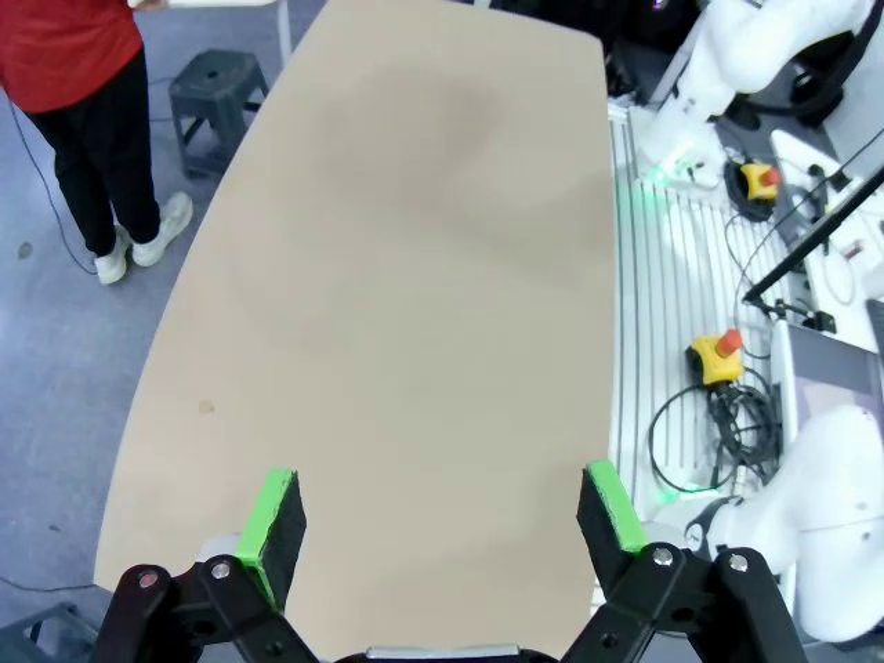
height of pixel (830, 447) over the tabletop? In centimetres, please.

It's 22.8 cm up.

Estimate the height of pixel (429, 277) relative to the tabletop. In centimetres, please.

Its height is 0.0 cm.

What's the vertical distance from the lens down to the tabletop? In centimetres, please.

It's 57.9 cm up.

